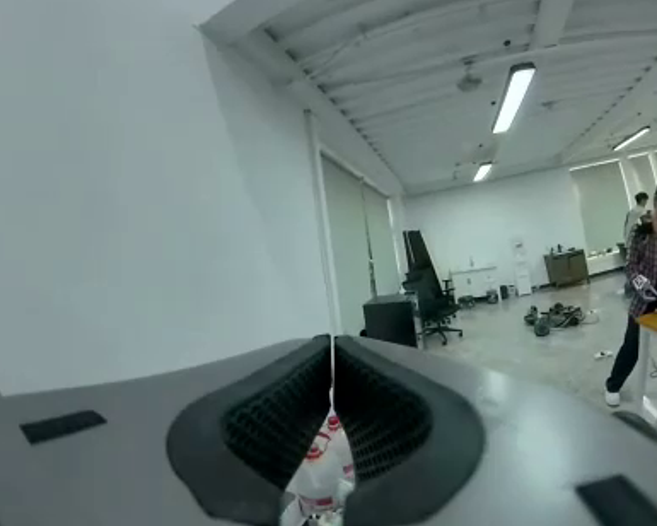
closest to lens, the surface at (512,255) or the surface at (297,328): The surface at (297,328).
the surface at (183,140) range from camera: 0.9 metres.
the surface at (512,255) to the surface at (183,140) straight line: 5.5 metres.
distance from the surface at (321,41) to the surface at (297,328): 1.9 metres.
